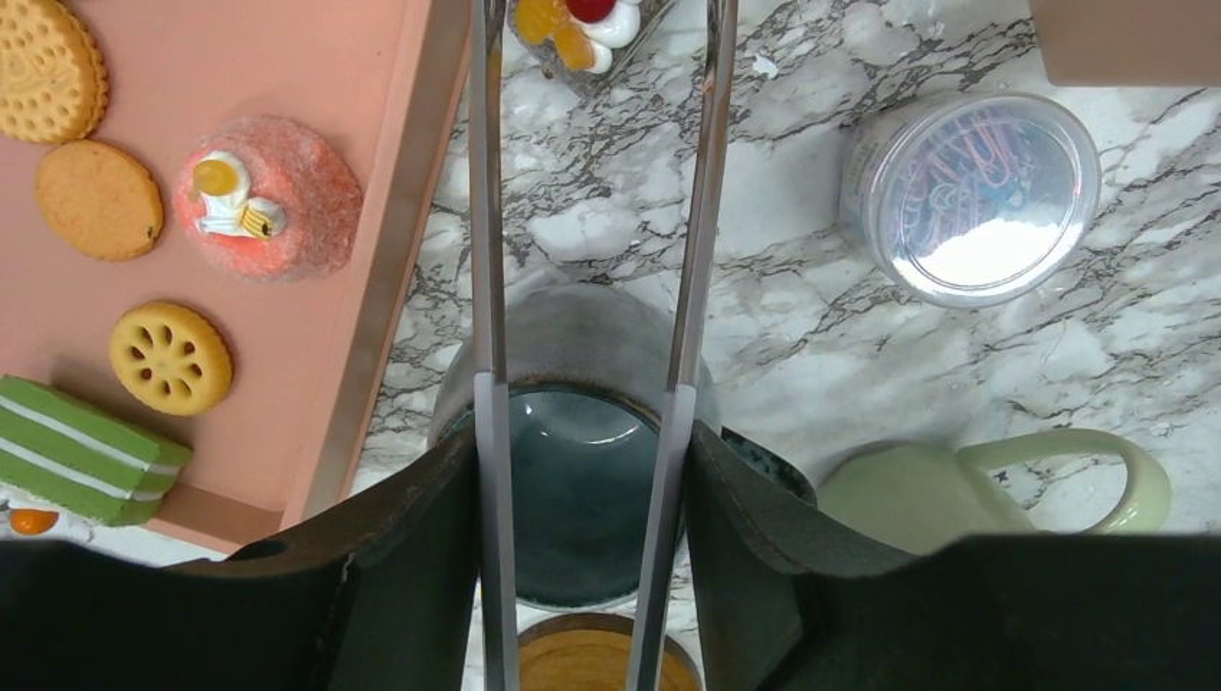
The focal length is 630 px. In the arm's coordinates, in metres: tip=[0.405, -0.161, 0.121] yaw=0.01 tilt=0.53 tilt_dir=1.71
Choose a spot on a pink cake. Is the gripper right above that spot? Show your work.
Pink cake: pixel (298, 180)
Spot straight below the gripper: (592, 404)
Error right in the picture ≈ -0.095 m
Error up in the picture ≈ 0.053 m
Picture right, in the arm's axes = (cos(yaw), sin(yaw)) = (cos(0.01), sin(0.01)) = (1.000, 0.010)
Picture up, in the arm's axes = (-sin(yaw), cos(yaw)) = (-0.010, 1.000)
Move = error right * picture right + error up * picture up = -0.095 * (1.000, 0.010) + 0.053 * (-0.010, 1.000) = (-0.096, 0.052) m
Goal = tip + move = (0.405, -0.161) + (-0.096, 0.052) = (0.309, -0.109) m
Length of the move = sqrt((-0.096)^2 + 0.052^2) = 0.109 m
Lined up (within 0.02 m)? 0.109 >= 0.02, so no
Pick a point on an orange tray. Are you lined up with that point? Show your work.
Orange tray: pixel (341, 65)
Spot straight below the gripper: (592, 404)
Error right in the picture ≈ -0.087 m
Error up in the picture ≈ 0.088 m
Picture right, in the arm's axes = (cos(yaw), sin(yaw)) = (cos(0.01), sin(0.01)) = (1.000, 0.010)
Picture up, in the arm's axes = (-sin(yaw), cos(yaw)) = (-0.010, 1.000)
Move = error right * picture right + error up * picture up = -0.087 * (1.000, 0.010) + 0.088 * (-0.010, 1.000) = (-0.088, 0.087) m
Goal = tip + move = (0.405, -0.161) + (-0.088, 0.087) = (0.317, -0.074) m
Length of the move = sqrt((-0.088)^2 + 0.087^2) = 0.124 m
Lined up (within 0.02 m)? 0.124 >= 0.02, so no
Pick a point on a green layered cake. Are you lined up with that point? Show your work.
Green layered cake: pixel (87, 461)
Spot straight below the gripper: (592, 404)
Error right in the picture ≈ -0.193 m
Error up in the picture ≈ -0.048 m
Picture right, in the arm's axes = (cos(yaw), sin(yaw)) = (cos(0.01), sin(0.01)) = (1.000, 0.010)
Picture up, in the arm's axes = (-sin(yaw), cos(yaw)) = (-0.010, 1.000)
Move = error right * picture right + error up * picture up = -0.193 * (1.000, 0.010) + (-0.048) * (-0.010, 1.000) = (-0.193, -0.050) m
Goal = tip + move = (0.405, -0.161) + (-0.193, -0.050) = (0.212, -0.211) m
Length of the move = sqrt((-0.193)^2 + (-0.050)^2) = 0.199 m
Lined up (within 0.02 m)? 0.199 >= 0.02, so no
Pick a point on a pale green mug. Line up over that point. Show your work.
Pale green mug: pixel (913, 495)
Spot straight below the gripper: (592, 404)
Error right in the picture ≈ 0.110 m
Error up in the picture ≈ -0.056 m
Picture right, in the arm's axes = (cos(yaw), sin(yaw)) = (cos(0.01), sin(0.01)) = (1.000, 0.010)
Picture up, in the arm's axes = (-sin(yaw), cos(yaw)) = (-0.010, 1.000)
Move = error right * picture right + error up * picture up = 0.110 * (1.000, 0.010) + (-0.056) * (-0.010, 1.000) = (0.111, -0.055) m
Goal = tip + move = (0.405, -0.161) + (0.111, -0.055) = (0.516, -0.216) m
Length of the move = sqrt(0.111^2 + (-0.055)^2) = 0.124 m
Lined up before the move (within 0.02 m)? 0.124 >= 0.02, so no
